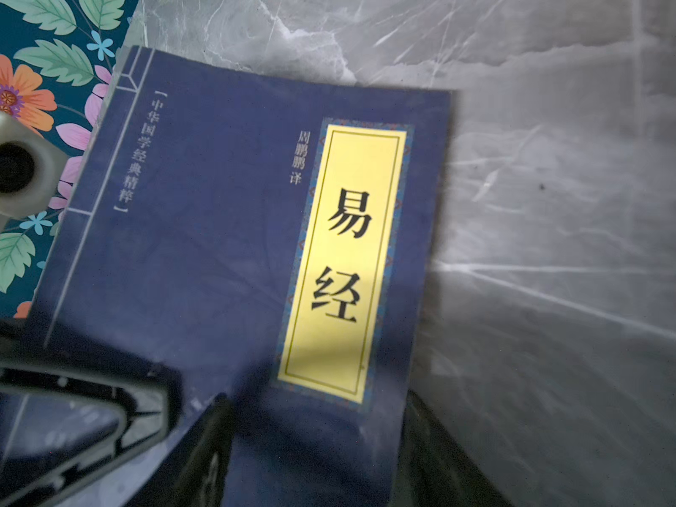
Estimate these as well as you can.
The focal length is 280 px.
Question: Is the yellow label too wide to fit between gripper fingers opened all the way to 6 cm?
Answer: no

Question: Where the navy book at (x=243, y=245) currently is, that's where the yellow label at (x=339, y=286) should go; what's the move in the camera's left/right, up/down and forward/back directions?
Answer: 3.3 cm left, 1.2 cm up, 1.0 cm forward

